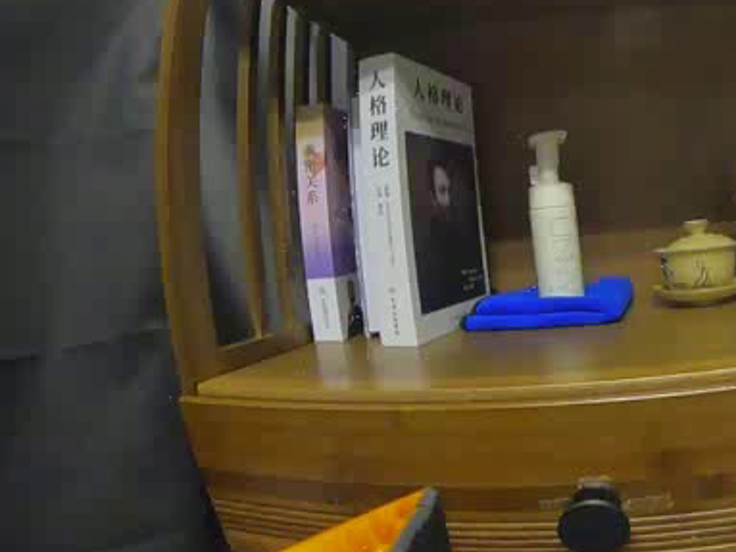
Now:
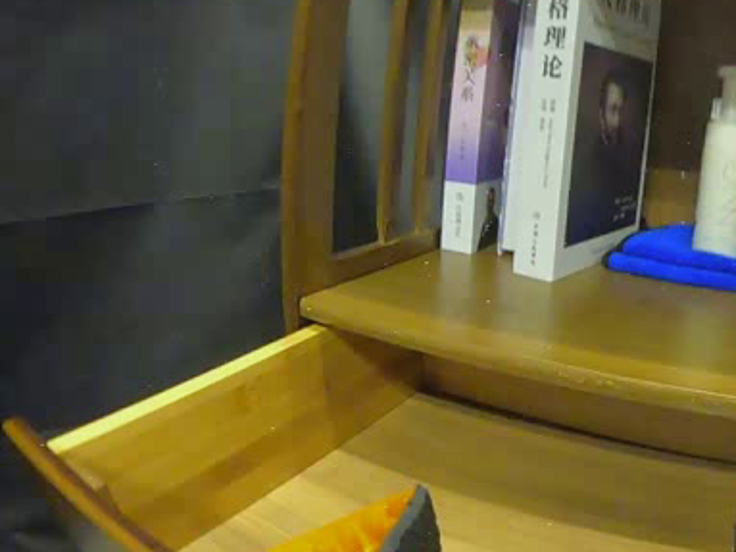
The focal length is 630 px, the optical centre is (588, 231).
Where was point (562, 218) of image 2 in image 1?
[414, 288]
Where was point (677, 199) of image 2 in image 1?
[519, 266]
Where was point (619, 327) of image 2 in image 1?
[487, 365]
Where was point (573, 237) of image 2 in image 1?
[429, 305]
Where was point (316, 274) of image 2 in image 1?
[207, 364]
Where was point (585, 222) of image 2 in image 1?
[437, 292]
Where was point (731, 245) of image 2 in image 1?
[573, 289]
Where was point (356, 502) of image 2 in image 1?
out of view
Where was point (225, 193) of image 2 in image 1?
[106, 333]
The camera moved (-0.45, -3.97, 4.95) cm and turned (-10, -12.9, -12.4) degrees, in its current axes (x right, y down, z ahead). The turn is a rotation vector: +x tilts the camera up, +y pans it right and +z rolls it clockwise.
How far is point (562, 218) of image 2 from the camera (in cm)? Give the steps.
In image 1: (414, 288)
Lens distortion: too large to triangulate
Estimated depth ≈ 43.2 cm
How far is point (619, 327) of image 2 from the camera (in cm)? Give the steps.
In image 1: (487, 365)
Lens distortion: too large to triangulate
Estimated depth ≈ 34.6 cm
